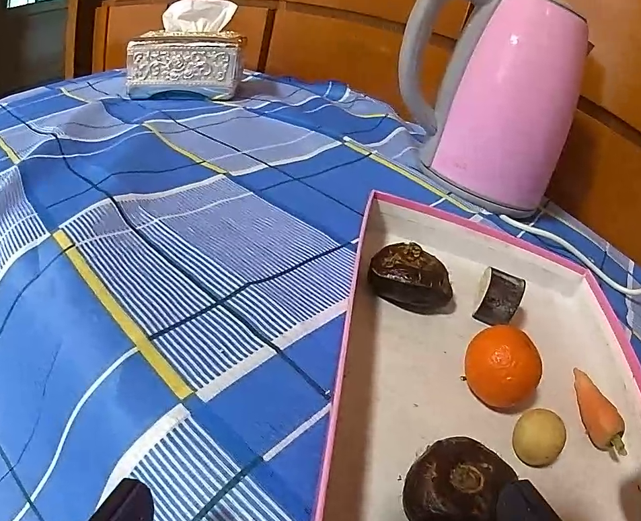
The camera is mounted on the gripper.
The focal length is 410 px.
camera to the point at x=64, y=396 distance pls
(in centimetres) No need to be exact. 16cm
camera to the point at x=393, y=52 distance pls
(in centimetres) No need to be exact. 62cm
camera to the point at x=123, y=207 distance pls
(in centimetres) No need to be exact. 27cm
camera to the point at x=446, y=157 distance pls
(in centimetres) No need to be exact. 40cm
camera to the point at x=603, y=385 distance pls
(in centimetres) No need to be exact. 21cm
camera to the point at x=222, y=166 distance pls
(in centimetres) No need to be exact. 36cm
